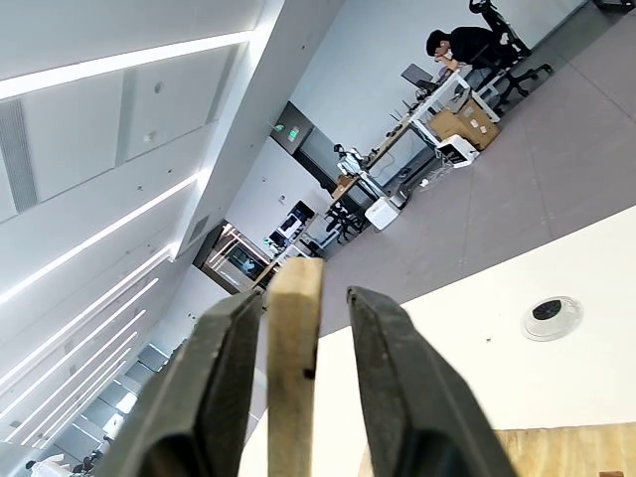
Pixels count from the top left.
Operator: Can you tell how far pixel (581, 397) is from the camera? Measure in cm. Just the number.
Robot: 24.6
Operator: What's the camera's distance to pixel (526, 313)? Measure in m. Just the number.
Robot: 0.357
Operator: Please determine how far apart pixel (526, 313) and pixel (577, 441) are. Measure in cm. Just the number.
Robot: 17.3
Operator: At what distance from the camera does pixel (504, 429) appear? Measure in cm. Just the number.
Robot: 27.1
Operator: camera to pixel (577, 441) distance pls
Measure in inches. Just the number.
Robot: 8.3
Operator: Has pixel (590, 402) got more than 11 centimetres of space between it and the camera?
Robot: yep
